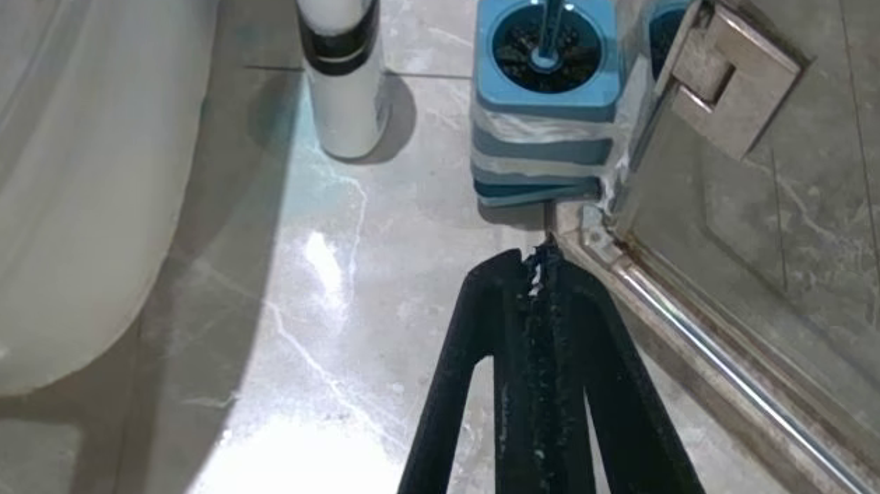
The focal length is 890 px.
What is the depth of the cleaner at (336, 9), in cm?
61.5
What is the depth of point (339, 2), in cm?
59.6
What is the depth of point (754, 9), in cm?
42.3
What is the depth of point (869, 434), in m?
0.621
